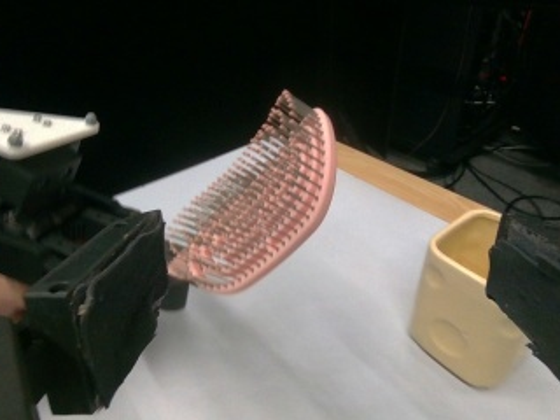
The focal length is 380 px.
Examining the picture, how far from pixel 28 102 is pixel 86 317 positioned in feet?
3.582

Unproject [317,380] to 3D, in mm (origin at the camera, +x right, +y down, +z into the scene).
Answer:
(31, 140, 312)

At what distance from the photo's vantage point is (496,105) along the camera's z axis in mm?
1738

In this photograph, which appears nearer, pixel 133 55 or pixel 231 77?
pixel 133 55

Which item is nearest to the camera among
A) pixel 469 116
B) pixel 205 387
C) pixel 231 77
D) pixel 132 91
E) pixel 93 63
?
pixel 205 387

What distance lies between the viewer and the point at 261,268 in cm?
17.5

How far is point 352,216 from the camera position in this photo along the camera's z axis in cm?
49.0

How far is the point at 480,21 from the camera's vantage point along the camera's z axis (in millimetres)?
1320

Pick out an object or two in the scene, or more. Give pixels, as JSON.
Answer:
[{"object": "bristles", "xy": [254, 209]}]

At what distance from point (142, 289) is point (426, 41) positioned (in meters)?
1.590

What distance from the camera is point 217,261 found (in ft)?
0.629

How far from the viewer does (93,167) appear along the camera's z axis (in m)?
1.117

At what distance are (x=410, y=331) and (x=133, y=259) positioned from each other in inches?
12.13

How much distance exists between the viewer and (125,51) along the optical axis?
1046 mm

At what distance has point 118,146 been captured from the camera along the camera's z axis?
1143mm

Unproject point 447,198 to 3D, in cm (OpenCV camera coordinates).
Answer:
(24.3, -1.6, 54.6)

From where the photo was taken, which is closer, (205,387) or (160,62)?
(205,387)

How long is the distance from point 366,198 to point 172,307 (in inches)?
14.01
